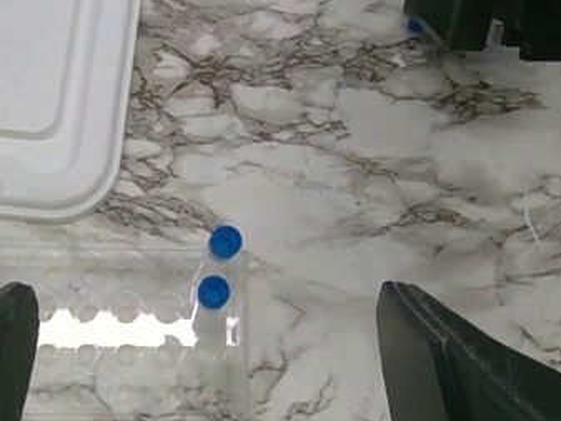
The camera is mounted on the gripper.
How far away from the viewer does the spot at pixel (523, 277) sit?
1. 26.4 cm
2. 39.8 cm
2
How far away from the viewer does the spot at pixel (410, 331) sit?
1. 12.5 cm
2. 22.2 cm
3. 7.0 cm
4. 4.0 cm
1
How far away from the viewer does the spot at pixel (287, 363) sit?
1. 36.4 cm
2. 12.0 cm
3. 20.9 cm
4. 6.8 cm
1
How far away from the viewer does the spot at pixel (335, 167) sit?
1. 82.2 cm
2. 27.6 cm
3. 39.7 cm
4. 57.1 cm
3
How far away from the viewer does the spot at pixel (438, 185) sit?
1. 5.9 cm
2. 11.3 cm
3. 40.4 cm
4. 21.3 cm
3
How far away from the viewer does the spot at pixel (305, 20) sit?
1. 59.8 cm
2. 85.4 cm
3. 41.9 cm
3
